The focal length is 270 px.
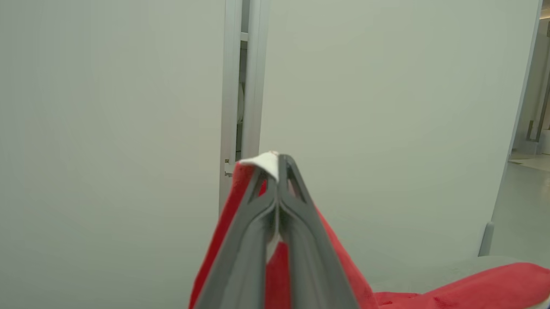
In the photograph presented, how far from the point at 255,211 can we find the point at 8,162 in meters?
0.529

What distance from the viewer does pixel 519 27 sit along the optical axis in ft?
2.661

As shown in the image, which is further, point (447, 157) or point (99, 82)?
point (447, 157)

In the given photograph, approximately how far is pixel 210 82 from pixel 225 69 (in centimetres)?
4.0

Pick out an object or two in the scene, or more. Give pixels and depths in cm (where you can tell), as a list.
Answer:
- garment (464, 304)
- plain pale wall (73, 125): 42.3 cm

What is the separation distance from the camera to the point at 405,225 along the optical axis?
2.590 feet

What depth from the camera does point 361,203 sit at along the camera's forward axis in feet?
2.312

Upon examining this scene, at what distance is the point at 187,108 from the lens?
0.488m

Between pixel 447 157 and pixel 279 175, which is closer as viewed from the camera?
pixel 279 175

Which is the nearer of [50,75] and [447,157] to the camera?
[50,75]

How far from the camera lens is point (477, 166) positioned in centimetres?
86.9

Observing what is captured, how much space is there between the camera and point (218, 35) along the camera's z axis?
18.99 inches

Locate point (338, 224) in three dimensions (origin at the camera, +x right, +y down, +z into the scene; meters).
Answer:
(0.164, 0.181, 0.689)

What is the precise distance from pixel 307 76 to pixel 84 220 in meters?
0.514

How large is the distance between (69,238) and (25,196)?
10.0 cm

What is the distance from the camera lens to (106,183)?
460mm

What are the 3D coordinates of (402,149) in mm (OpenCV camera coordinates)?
(348, -15, 723)

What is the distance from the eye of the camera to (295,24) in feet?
1.755
